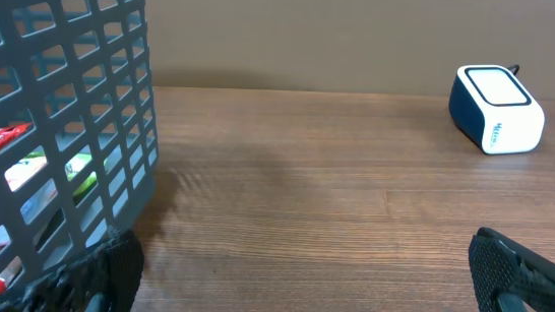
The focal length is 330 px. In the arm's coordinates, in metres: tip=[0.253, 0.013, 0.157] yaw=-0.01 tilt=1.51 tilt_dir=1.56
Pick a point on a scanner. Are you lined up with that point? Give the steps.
Scanner: pixel (497, 108)
Going straight down, the gripper lands: below the image
Offset right in the image ≈ 0.256 m
Offset up in the image ≈ 0.329 m
Image right, in the arm's axes = (cos(yaw), sin(yaw)) = (cos(-0.01), sin(-0.01)) = (1.000, -0.010)
Image up, in the arm's axes = (-sin(yaw), cos(yaw)) = (0.010, 1.000)
Move = offset right × image right + offset up × image up = 0.256 × (1.000, -0.010) + 0.329 × (0.010, 1.000) = (0.259, 0.326) m
Target = tip + move = (0.253, 0.013) + (0.259, 0.326) = (0.512, 0.339) m
Length of the move = √(0.259² + 0.326²) = 0.416 m
Lined up (within 0.02 m)? 0.416 ≥ 0.02, so no
